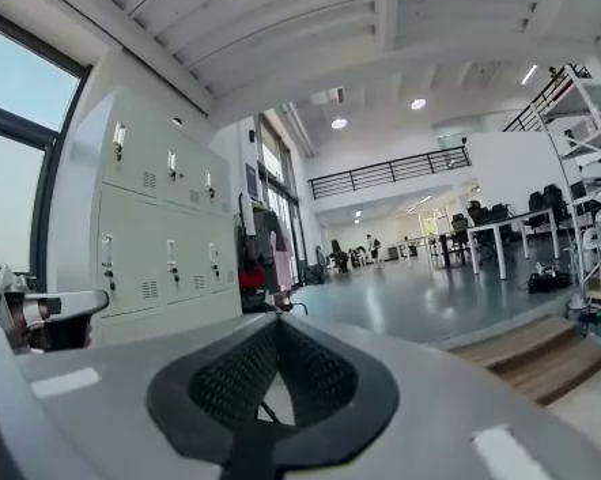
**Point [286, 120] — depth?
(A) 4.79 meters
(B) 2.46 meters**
A

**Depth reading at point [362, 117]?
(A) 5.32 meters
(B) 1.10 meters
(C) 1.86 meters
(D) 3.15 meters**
A

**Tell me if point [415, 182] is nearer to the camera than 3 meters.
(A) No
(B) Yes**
A

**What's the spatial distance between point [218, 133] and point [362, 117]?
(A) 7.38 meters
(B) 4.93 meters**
B

